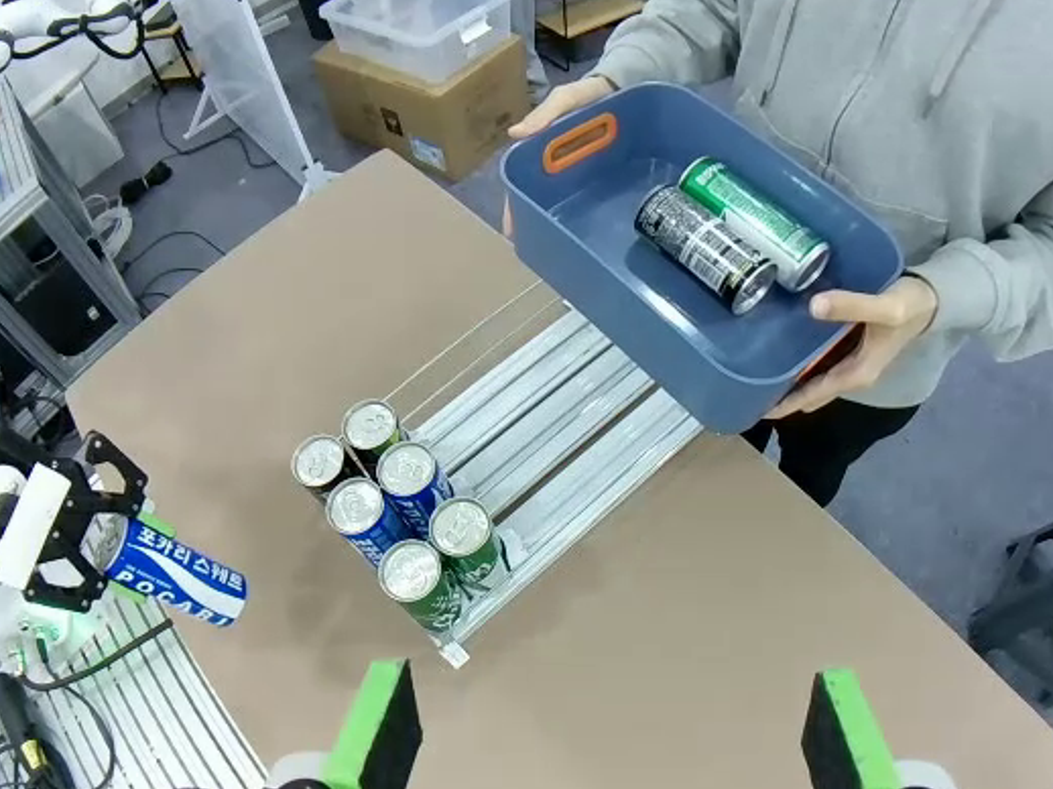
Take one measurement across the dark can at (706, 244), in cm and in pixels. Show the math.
True size ≈ 4.8 cm
Endpoints: (685, 269), (724, 224)
Size in pixels = √((724 − 685)² + (269 − 224)²) = 60 px
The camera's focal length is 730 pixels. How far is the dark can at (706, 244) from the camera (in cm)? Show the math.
Depth = focal length × true size / size in pixels = 730 × 4.8 / 60 = 58.4 cm
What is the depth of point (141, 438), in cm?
79.3
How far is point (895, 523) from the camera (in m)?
1.681
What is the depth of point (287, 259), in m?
0.897
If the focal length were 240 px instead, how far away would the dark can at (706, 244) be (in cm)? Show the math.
Depth = focal length × true size / size in pixels = 240 × 4.8 / 60 = 19.2 cm
